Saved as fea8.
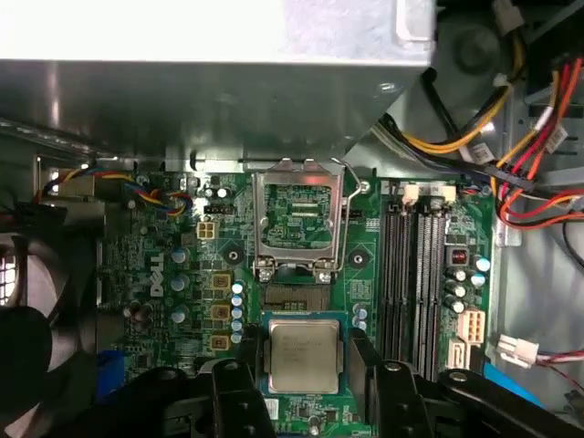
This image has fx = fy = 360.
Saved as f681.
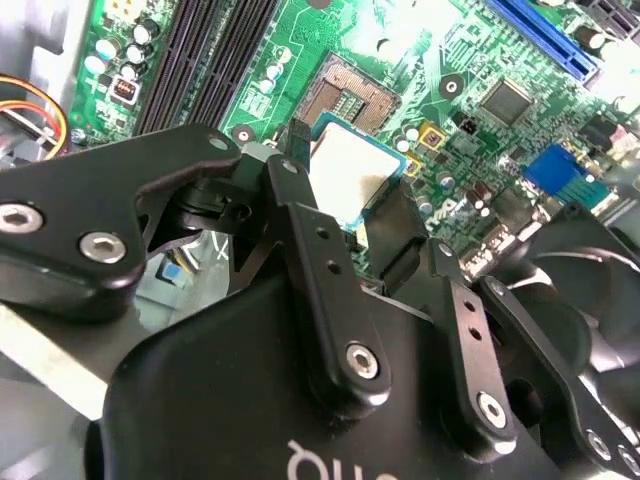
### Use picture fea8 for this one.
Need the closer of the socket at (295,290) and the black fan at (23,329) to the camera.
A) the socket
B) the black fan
B

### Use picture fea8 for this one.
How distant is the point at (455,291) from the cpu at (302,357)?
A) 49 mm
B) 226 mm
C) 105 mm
C

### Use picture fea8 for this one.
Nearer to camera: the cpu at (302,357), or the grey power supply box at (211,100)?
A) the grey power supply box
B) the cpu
A

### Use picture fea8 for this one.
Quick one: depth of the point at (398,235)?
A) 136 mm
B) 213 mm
B

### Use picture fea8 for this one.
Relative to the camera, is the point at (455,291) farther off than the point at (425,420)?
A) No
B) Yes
B

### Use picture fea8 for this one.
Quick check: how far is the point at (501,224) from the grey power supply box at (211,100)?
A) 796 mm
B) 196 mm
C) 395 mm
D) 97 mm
B

